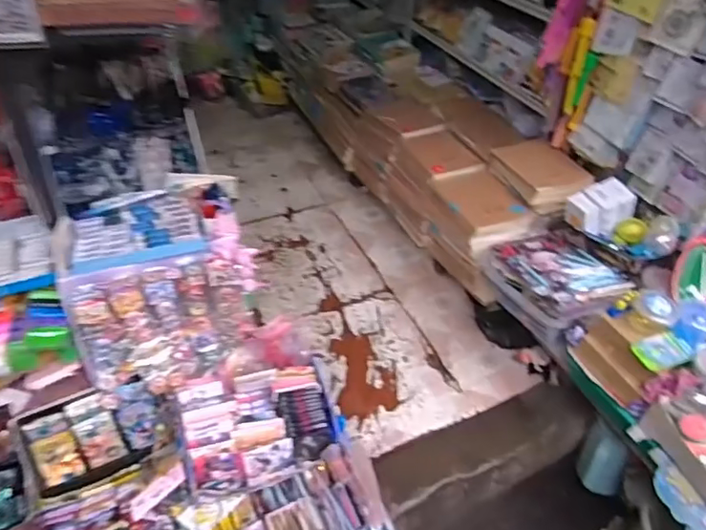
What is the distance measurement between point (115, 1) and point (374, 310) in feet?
3.482

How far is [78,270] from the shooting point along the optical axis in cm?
113.7

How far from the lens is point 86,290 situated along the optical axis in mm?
1129

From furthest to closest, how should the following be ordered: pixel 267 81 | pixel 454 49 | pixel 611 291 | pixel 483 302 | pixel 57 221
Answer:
1. pixel 267 81
2. pixel 454 49
3. pixel 483 302
4. pixel 611 291
5. pixel 57 221

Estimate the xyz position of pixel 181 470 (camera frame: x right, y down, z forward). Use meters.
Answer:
(-0.326, 0.396, 1.136)

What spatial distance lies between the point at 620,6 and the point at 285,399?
1.183 metres

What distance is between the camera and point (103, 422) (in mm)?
1184

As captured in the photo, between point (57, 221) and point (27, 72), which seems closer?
point (27, 72)

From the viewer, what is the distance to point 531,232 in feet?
4.966

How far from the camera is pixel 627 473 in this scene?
128.6 centimetres

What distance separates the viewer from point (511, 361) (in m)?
1.568

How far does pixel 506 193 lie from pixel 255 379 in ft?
2.801

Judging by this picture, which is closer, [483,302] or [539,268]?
[539,268]

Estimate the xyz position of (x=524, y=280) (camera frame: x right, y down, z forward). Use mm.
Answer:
(425, 38, 1320)

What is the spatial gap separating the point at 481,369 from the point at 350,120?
1012 millimetres

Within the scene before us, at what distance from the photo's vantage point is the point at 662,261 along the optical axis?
1.286 meters

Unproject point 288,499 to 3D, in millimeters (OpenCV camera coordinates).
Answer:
(-124, 476, 1168)

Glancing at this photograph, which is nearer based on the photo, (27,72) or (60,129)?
(27,72)

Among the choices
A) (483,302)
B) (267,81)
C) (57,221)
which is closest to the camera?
(57,221)

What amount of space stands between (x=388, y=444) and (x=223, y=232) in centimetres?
64.9

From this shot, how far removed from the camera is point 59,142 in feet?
3.859

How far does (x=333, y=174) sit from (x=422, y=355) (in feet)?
3.151

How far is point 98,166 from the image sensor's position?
3.911 ft
